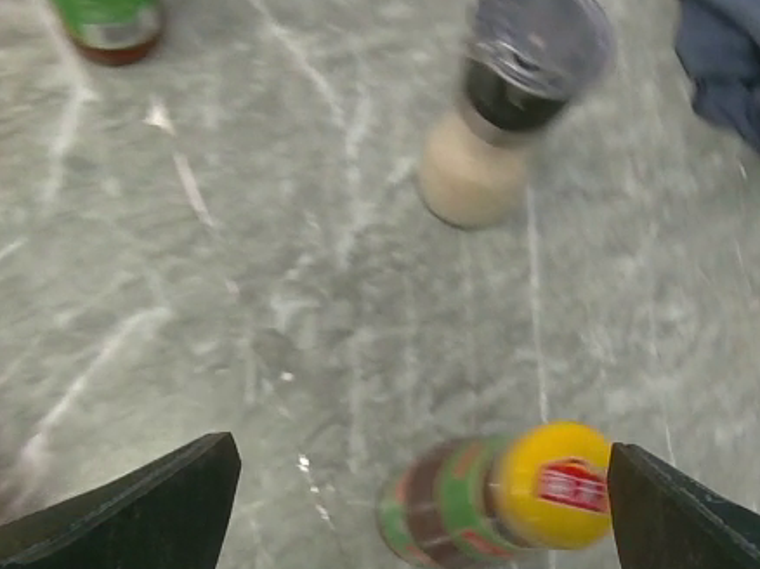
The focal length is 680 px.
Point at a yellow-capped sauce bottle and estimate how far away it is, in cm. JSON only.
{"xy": [483, 500], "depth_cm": 18.9}
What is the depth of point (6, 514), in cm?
30.7
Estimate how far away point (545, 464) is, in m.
0.172
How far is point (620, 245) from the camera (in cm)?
41.7
